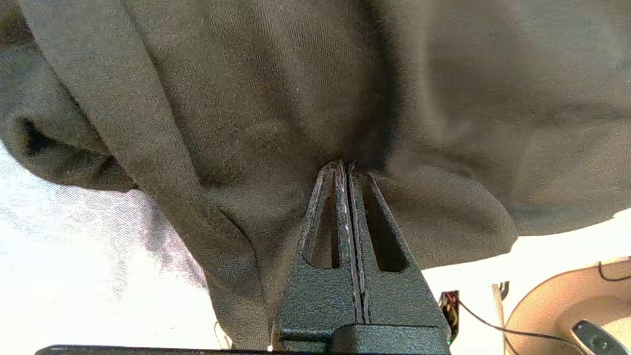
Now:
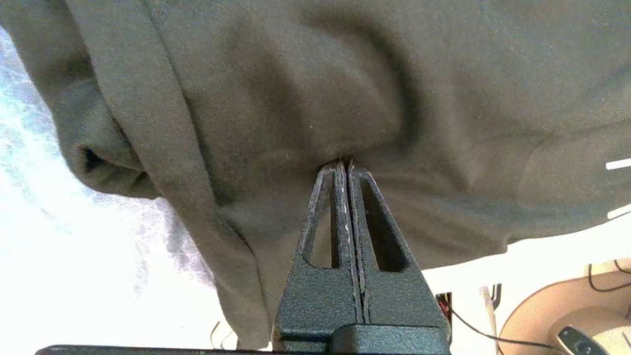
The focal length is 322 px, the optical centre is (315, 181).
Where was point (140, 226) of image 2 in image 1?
[114, 221]
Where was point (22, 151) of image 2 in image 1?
out of view
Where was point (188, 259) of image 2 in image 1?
[172, 258]
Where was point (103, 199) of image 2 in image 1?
[67, 194]
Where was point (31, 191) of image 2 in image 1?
out of view
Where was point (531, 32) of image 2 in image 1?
out of view
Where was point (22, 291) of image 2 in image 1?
out of view
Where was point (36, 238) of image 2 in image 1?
out of view
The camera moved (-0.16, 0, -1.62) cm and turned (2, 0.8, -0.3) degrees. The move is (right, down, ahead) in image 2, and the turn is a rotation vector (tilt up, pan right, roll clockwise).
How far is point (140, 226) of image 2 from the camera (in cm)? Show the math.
Same point in image 1: (114, 221)
Lens distortion: small
With the camera's turn undone = (114, 221) rotated by (-2, -0.8, 0.3) degrees = (106, 232)
Disparity in x = 106 − 140 = -34 px
Pixels from centre = 106 − 315 = -209 px
Depth = (focal length × move right − pixels from centre × move ahead) ÷ disparity = (322 × (-0.16) − (-209) × (-1.62)) ÷ (-34) = (-51.52 − 338.58) ÷ (-34) = -390.1 ÷ (-34) = 11.5 cm
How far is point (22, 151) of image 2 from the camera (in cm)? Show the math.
Same point in image 1: out of view, so can't triangulate
Depth ≈ 9.7 cm
